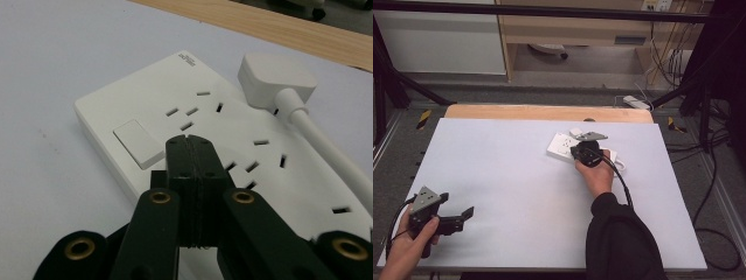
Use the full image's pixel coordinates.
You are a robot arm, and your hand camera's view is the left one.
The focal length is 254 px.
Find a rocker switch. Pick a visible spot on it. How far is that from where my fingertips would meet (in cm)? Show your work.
Where the fingertips would meet: pixel (184, 159), depth ≈ 11.2 cm
Rocker switch: pixel (138, 142), depth ≈ 12.7 cm
Forward = object depth - fingertip depth = 12.7 - 11.2 = 1.5 cm
Right of the fingertips ≈ -2.2 cm
Down from the fingertips ≈ -0.7 cm
Straight-line distance = √(forward² + right² + down²) = √(1.5² + (-2.2)² + (-0.7)²) = 2.8 cm
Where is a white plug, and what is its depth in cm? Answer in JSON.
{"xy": [275, 76], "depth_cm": 13.3}
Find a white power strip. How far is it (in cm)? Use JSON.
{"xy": [222, 125], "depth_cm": 13.4}
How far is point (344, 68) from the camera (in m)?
0.197
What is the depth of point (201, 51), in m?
0.214
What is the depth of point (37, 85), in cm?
19.3
